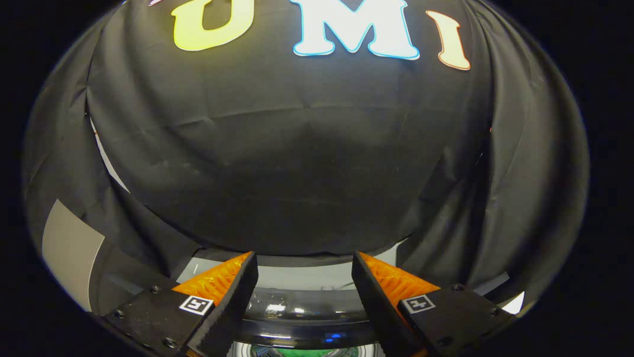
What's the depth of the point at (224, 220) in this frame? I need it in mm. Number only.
787
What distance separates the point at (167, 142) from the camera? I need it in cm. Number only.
55.0
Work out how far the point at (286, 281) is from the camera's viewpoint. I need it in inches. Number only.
33.9
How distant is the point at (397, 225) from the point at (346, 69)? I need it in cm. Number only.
83.1
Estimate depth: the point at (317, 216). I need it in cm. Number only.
78.6
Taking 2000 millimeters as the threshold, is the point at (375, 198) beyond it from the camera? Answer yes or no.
no
